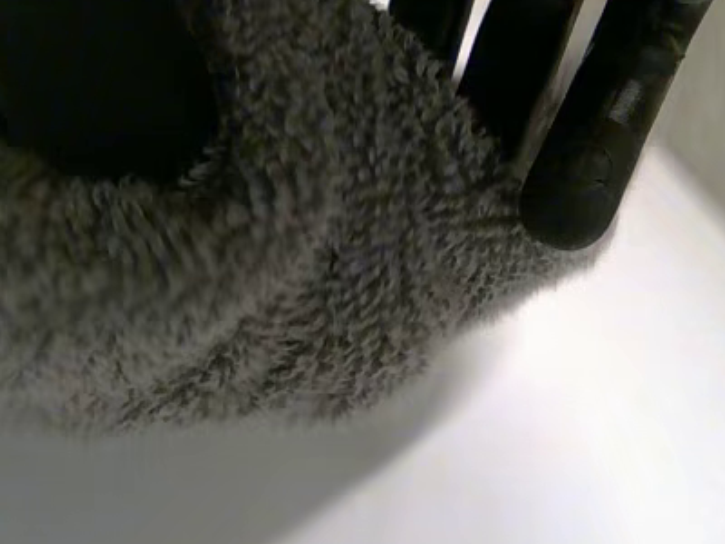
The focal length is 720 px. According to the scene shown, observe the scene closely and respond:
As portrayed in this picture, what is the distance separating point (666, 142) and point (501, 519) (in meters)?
0.493

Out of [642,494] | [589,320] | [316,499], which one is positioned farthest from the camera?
[589,320]

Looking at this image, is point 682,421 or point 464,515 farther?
point 682,421

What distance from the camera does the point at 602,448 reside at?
0.886 ft

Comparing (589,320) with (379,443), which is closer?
(379,443)

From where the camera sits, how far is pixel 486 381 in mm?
252

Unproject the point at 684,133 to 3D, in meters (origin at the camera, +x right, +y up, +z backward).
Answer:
(0.274, 0.118, -0.605)

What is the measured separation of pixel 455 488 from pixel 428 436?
0.017 m

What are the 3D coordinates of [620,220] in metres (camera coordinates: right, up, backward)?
(0.156, 0.032, -0.434)

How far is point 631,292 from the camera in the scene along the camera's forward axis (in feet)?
1.237

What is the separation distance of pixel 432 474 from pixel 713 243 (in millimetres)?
411

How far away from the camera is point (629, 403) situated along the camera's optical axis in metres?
0.302

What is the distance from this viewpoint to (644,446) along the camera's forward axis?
28.8 cm

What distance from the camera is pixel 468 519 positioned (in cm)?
20.8

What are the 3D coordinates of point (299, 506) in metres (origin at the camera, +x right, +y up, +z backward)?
(-0.015, -0.057, -0.177)

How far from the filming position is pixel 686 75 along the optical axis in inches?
23.37

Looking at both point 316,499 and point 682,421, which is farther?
point 682,421

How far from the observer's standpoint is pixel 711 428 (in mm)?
334

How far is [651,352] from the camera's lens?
345 mm

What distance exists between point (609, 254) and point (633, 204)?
0.102 m

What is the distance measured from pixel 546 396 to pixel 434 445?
69 mm

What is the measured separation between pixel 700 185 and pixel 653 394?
0.350 metres

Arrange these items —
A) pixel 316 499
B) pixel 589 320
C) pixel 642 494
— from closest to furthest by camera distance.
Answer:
pixel 316 499 < pixel 642 494 < pixel 589 320
